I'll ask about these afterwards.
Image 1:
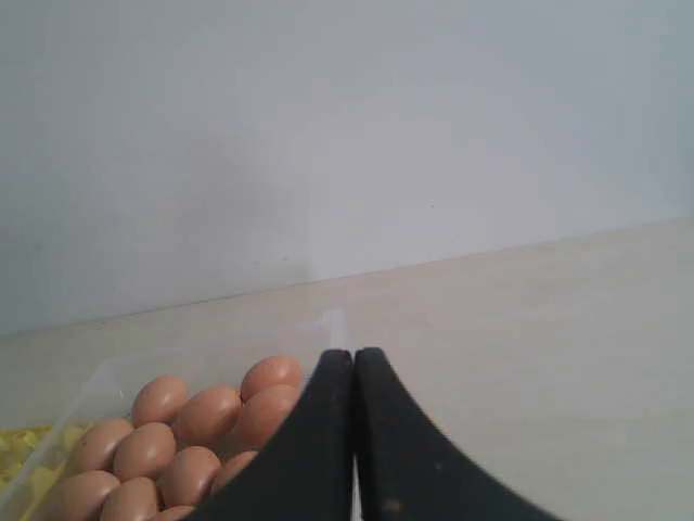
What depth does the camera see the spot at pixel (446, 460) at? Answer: It's 74 millimeters away.
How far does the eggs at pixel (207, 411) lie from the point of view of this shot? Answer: Its depth is about 441 millimeters.
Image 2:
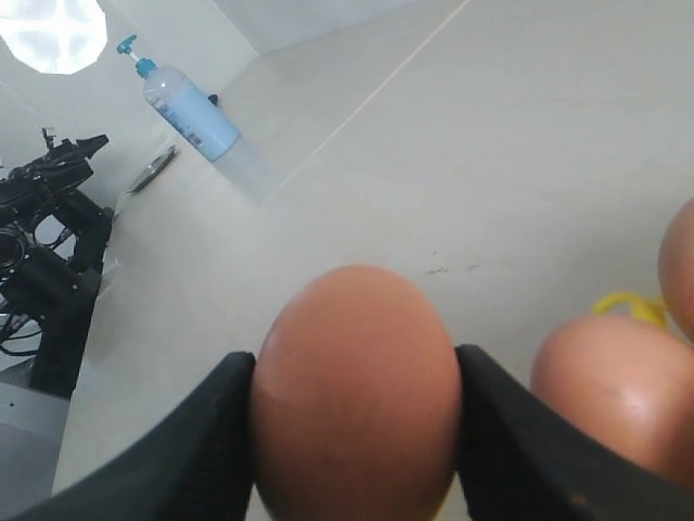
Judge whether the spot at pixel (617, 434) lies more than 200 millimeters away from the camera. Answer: no
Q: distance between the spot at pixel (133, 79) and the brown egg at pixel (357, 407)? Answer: Best guess: 1973 millimeters.
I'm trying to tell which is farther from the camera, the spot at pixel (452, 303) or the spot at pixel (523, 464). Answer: The spot at pixel (452, 303), I'd say.
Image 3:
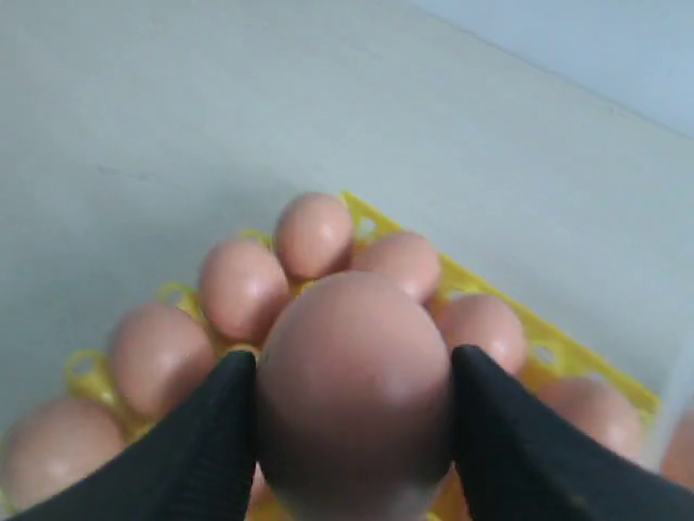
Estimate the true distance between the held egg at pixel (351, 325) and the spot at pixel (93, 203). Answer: About 309 millimeters, straight-line.
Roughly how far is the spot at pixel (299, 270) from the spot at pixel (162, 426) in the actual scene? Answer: I'd say 183 millimeters.
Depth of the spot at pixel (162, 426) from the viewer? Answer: Estimated at 86 millimeters.
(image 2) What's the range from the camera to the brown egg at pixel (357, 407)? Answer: 87 millimeters, roughly.
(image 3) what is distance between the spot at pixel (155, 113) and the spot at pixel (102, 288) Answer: Estimated: 163 millimeters.
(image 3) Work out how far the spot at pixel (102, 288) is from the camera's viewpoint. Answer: 316 millimeters.
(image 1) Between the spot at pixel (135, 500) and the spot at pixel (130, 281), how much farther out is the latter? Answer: The spot at pixel (130, 281) is 367 millimeters farther back.
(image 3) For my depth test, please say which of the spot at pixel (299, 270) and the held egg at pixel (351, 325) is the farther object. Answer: The spot at pixel (299, 270) sits farther back.
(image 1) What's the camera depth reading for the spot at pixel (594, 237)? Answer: I'd estimate 703 millimeters.
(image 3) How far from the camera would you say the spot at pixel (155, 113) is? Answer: Depth: 419 millimeters.
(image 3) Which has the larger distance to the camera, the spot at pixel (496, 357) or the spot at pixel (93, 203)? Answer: The spot at pixel (93, 203) is the farther one.
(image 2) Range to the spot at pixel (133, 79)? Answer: Looks like 1833 millimeters.
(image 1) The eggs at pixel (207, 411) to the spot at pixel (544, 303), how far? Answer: About 364 millimeters, straight-line.
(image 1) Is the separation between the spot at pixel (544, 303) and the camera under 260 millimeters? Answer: no
